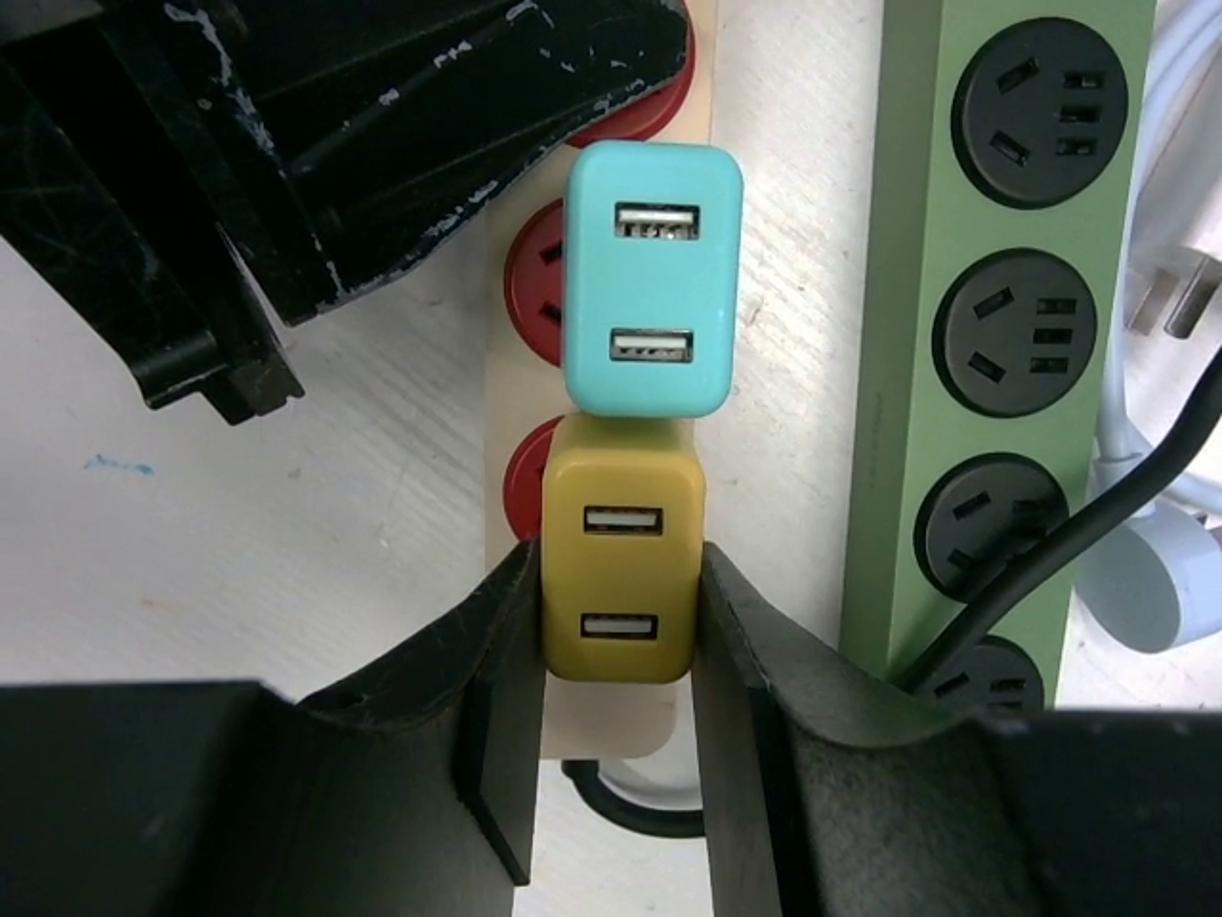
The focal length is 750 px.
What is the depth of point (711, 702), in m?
0.073
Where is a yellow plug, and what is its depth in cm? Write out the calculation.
Location: (621, 478)
Edge pixels: (542, 545), (702, 554)
Apparent span = √((702 - 542)² + (554 - 545)²) = 160 px
Real span ≈ 2.7 cm
Distance from the camera = focal length × real span / apparent span = 750 × 2.7 / 160 = 12.7 cm
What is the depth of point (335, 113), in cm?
10.1
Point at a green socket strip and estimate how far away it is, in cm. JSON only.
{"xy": [1007, 100], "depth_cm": 15.2}
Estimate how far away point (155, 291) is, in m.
0.083
